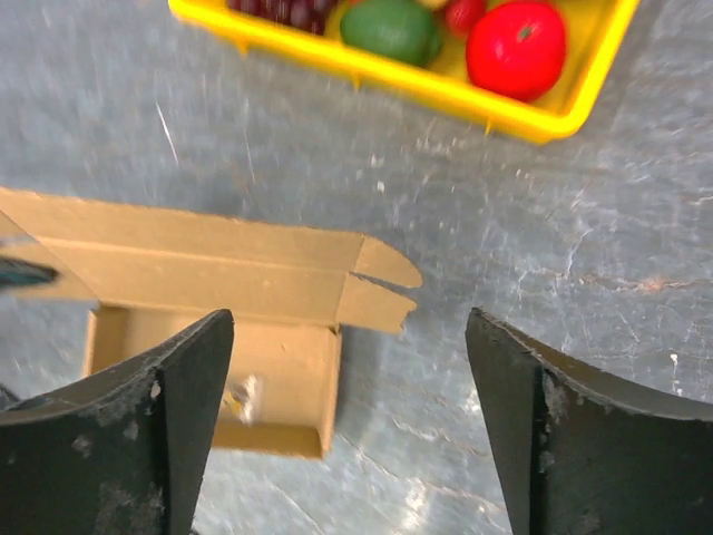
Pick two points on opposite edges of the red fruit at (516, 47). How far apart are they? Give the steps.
Physical size ≈ 7.1 cm
Edge pixels: (470, 34), (563, 60)
Apparent size = sqrt((563 - 470)^2 + (60 - 34)^2) = 97 px
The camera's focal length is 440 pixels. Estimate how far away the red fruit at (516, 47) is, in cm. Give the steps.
Distance from the camera = focal length * physical size / apparent size = 440 * 7.1 / 97 = 32.2 cm
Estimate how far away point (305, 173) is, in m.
0.407
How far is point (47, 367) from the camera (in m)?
0.442
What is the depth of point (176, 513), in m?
0.103
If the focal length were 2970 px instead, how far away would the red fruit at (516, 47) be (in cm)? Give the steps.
Distance from the camera = focal length * physical size / apparent size = 2970 * 7.1 / 97 = 217.4 cm
